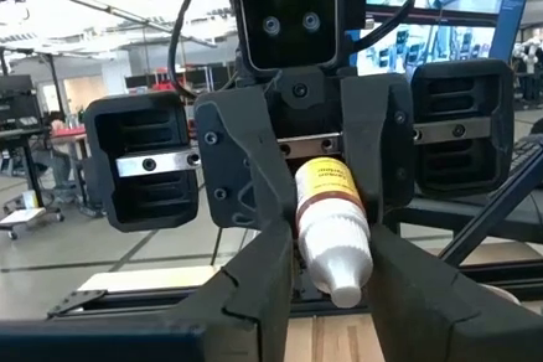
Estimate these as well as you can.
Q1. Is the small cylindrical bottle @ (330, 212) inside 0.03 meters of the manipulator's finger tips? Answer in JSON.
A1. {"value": true}

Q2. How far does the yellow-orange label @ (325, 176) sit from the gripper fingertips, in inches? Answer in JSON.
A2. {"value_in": 0.7}

